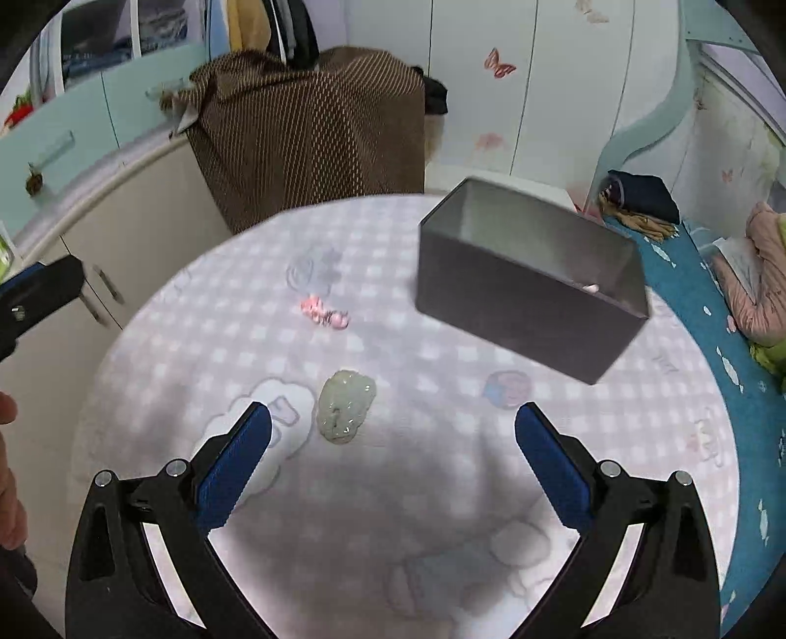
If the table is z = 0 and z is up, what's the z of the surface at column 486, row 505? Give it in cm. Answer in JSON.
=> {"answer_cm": 0.0}
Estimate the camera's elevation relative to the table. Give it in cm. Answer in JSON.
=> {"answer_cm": 16.0}
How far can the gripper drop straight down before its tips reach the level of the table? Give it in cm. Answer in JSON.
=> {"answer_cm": 3.8}
